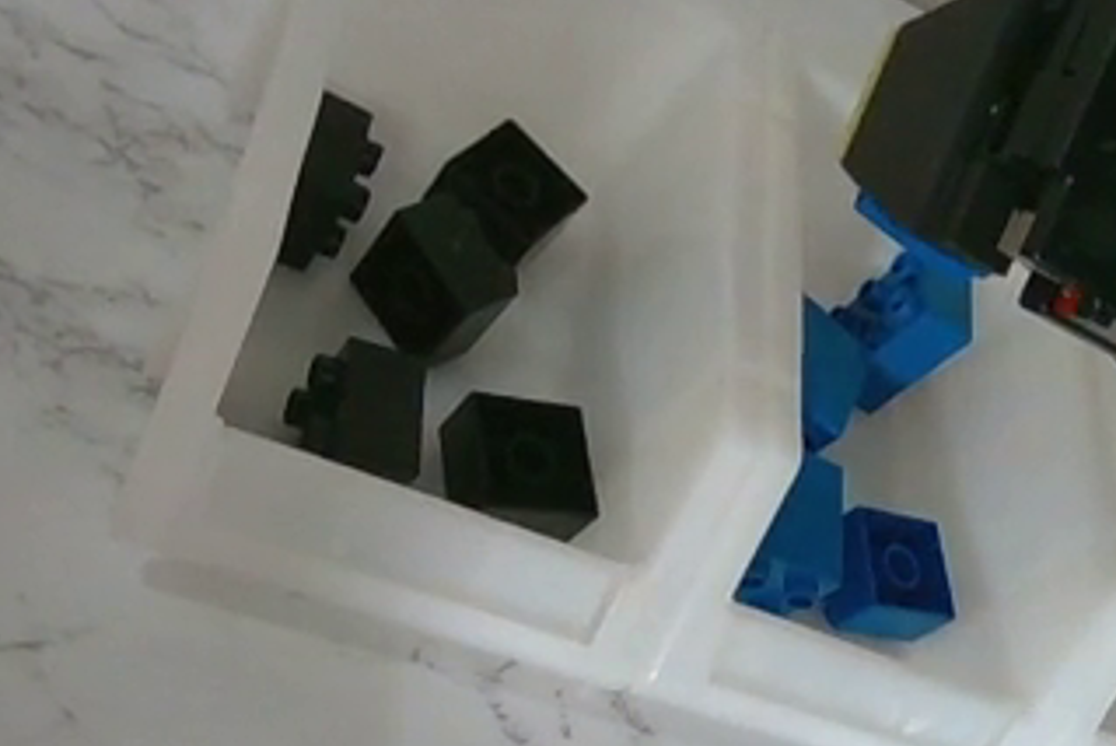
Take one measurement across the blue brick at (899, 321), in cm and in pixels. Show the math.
True size ≈ 3.4 cm
Edge pixels: (871, 283), (935, 371)
Size in the image = √((935 - 871)² + (371 - 283)²) = 109 px
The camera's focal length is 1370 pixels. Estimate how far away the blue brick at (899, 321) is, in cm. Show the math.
Distance = focal length · true size / size in the image = 1370 · 3.4 / 109 = 42.7 cm
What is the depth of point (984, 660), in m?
0.383
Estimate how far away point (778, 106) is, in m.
0.361
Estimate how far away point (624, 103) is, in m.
0.388
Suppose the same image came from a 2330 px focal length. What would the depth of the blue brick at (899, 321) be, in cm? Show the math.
Distance = focal length · true size / size in the image = 2330 · 3.4 / 109 = 72.7 cm
